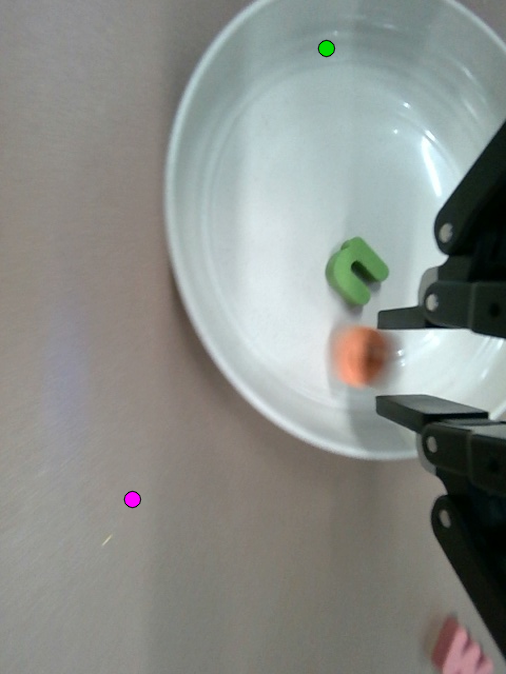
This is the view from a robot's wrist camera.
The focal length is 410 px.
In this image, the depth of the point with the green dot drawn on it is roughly 6.8 inches.
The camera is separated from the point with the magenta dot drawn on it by 6.5 inches.
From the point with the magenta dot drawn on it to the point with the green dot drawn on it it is 8.0 inches.
